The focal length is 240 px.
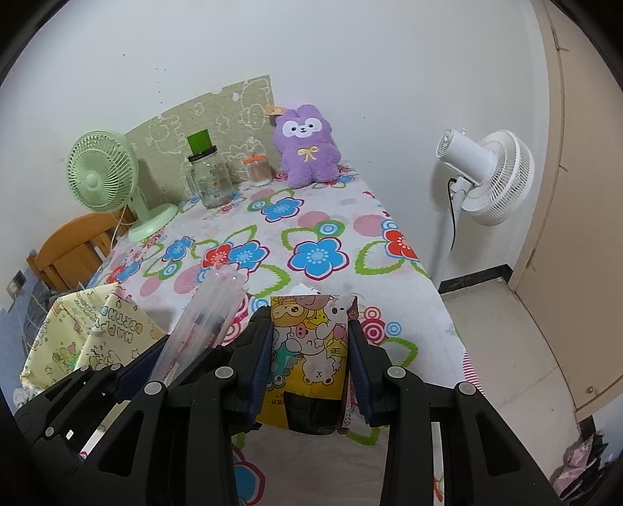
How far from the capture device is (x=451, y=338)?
195 millimetres

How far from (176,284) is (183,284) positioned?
0.054 feet

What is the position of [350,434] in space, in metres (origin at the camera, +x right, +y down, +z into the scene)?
(0.032, 0.132, 0.153)

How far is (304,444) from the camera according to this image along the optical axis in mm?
153

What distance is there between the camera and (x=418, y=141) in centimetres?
59.7

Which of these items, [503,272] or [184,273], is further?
[503,272]

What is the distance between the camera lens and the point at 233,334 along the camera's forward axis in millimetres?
250

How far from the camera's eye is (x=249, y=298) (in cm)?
28.6

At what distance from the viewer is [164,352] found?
110 millimetres

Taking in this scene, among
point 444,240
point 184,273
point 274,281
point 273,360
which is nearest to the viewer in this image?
point 273,360

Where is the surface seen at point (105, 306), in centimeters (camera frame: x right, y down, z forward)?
(-20.4, 4.0, 17.3)

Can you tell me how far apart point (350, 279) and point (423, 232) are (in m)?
0.665

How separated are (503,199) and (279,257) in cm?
52.4

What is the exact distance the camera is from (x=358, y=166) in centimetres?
64.5

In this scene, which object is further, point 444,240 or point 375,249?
point 444,240

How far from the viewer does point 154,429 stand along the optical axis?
0.150 ft

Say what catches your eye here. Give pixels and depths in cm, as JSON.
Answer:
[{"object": "yellow cartoon-print tissue pack", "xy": [312, 350], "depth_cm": 10.9}]

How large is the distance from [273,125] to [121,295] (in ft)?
1.801
